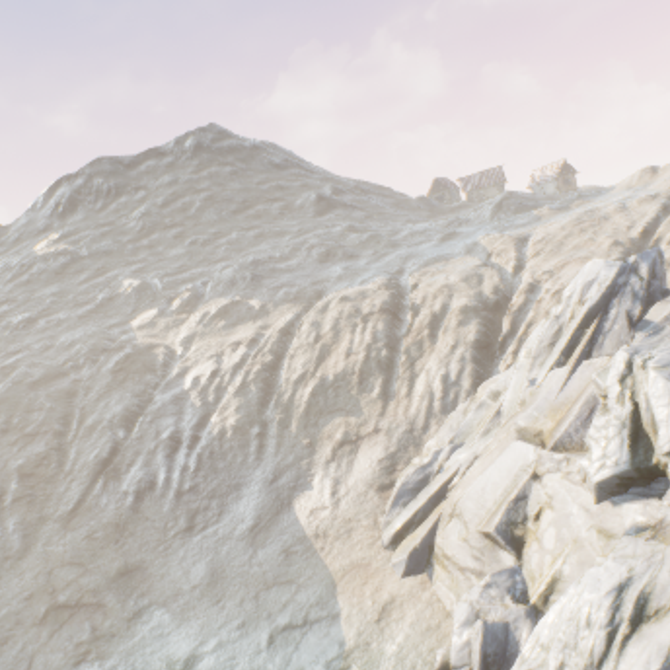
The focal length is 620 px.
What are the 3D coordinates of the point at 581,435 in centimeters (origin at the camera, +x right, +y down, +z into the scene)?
(899, 381, 2451)

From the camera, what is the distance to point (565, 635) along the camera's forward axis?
58.3 feet

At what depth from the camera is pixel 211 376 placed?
4940 cm

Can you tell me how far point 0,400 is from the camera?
167ft

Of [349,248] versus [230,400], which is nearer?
[230,400]

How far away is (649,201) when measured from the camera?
52761 mm

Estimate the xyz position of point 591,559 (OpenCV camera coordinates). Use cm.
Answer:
(791, 714, 2058)

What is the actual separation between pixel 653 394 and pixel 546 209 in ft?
165

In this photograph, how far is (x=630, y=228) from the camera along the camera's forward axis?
48.6 meters

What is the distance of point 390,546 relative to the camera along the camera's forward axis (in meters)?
29.8

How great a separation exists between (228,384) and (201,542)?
15808mm

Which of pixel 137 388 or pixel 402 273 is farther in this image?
pixel 402 273

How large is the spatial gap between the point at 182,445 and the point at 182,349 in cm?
1590

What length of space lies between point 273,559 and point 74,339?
40.6 m

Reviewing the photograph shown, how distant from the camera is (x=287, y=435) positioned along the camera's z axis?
40.8 meters

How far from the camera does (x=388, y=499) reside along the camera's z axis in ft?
108

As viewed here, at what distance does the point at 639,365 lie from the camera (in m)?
22.0

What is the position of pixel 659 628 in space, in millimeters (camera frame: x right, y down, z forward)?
(7886, 7299, 16308)

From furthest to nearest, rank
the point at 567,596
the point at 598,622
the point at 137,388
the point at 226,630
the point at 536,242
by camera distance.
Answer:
the point at 536,242 → the point at 137,388 → the point at 226,630 → the point at 567,596 → the point at 598,622

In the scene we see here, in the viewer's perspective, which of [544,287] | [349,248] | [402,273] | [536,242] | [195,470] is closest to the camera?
[195,470]

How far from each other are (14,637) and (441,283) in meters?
38.2

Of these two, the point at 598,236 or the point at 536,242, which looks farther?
the point at 536,242

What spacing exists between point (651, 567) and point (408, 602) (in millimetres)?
10946
